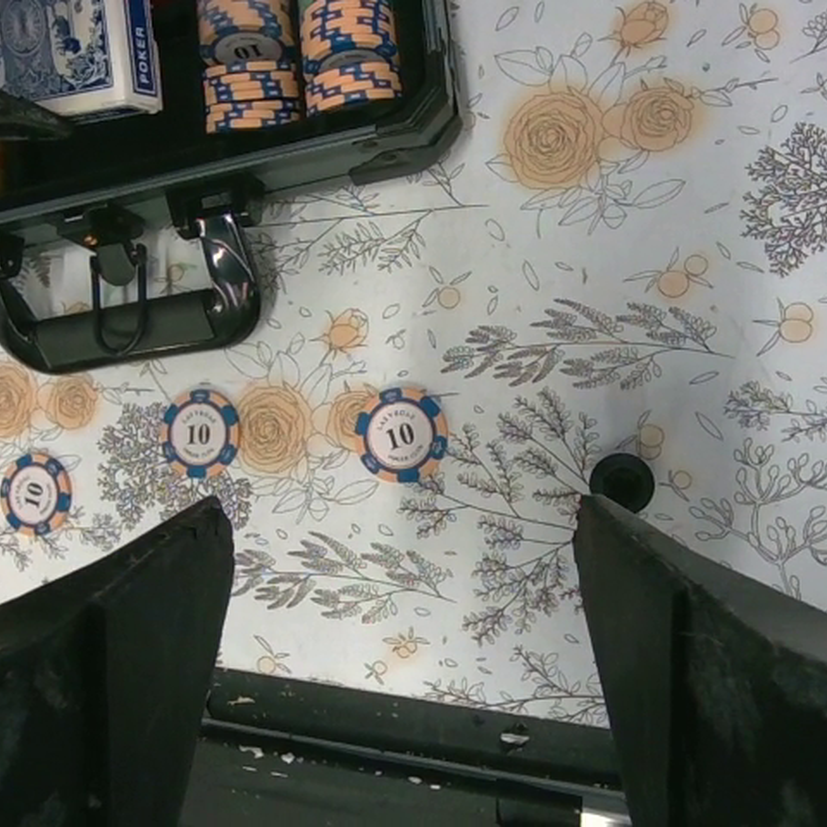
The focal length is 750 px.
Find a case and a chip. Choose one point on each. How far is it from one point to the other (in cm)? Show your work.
Case: at (143, 173), depth ≈ 30.3 cm
Chip: at (198, 421), depth ≈ 33.7 cm
Difference in the image plane ≈ 10.2 cm
Depth difference = 33.7 − 30.3 = 3.4 cm
Distance = √(difference in the image plane² + depth difference²) = √(10.2² + 3.4²) = 10.8 cm
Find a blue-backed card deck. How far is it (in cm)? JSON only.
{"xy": [62, 52], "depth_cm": 27.1}
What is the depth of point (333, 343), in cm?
32.4
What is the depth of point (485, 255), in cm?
30.8
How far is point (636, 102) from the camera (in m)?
0.295
